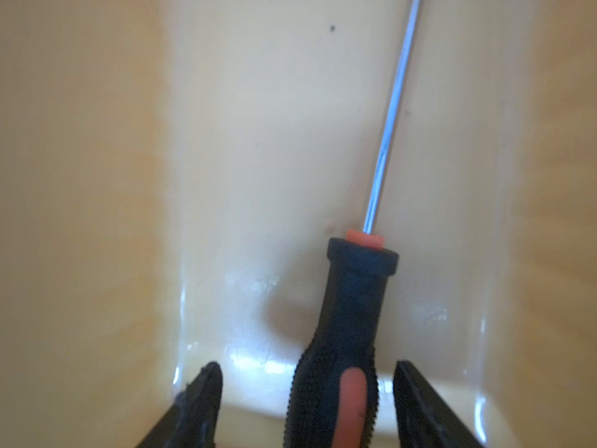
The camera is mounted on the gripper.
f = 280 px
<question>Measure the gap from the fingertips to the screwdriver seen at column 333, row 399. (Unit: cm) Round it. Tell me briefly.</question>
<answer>Measured from the fingertips, the screwdriver seen at column 333, row 399 is 1 centimetre away.</answer>
